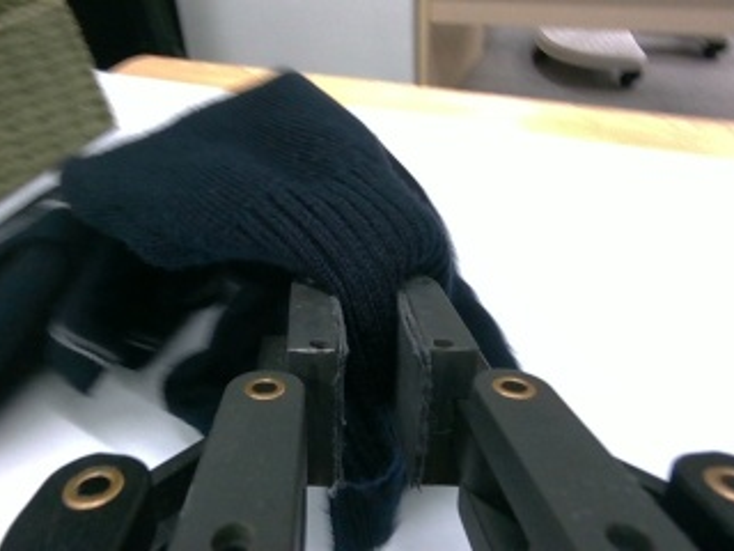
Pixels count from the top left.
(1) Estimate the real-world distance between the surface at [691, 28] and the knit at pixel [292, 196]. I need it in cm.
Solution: 141.6
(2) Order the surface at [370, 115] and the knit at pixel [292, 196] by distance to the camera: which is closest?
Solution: knit at pixel [292, 196]
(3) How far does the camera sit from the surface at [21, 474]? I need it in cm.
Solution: 21.8
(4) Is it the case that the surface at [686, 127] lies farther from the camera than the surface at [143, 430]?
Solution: Yes.
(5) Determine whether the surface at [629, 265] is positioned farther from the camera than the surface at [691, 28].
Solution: No.
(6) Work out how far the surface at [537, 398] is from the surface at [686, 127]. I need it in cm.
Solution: 44.3
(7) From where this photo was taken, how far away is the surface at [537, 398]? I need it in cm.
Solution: 7.0
